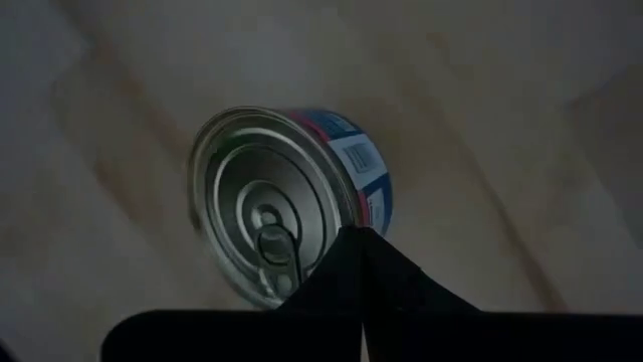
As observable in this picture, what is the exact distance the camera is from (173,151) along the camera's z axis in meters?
0.192

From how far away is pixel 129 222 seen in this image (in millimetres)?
207

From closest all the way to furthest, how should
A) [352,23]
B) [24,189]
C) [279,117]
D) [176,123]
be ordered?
[279,117] → [352,23] → [176,123] → [24,189]

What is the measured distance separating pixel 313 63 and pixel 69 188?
17.5 centimetres

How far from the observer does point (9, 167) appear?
0.689 ft

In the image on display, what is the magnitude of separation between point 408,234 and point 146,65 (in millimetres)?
177

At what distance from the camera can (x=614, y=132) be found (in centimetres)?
16.0

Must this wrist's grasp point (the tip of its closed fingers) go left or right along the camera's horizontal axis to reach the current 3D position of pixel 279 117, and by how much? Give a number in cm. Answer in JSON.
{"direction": "left", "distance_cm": 2.7}

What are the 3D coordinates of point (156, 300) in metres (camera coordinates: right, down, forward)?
(-0.113, 0.079, 0.218)

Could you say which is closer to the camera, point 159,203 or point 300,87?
point 300,87

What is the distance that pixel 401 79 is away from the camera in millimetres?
167

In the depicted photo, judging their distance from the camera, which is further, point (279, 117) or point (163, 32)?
point (163, 32)

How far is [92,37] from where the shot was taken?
184mm

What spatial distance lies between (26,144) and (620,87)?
0.336 metres

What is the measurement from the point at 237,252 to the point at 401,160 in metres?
0.096

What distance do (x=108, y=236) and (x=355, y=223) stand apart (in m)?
0.177

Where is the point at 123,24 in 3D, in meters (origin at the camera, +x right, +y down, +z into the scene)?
(-0.112, -0.088, 0.180)

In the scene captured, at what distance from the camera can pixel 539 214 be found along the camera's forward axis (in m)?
0.173

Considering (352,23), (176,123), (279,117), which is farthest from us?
(176,123)

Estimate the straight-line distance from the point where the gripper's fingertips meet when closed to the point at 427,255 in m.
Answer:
0.094

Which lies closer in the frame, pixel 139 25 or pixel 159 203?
pixel 139 25

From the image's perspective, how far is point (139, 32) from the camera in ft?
0.589

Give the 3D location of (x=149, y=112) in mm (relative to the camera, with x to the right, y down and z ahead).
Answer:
(-102, -41, 189)

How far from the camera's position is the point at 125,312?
0.223 meters

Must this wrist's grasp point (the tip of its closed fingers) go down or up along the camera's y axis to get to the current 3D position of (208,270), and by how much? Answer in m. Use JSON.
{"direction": "down", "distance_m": 0.037}

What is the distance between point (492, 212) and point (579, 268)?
5.7 cm

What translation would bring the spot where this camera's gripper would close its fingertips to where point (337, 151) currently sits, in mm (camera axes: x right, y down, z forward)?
(-5, -31, 20)
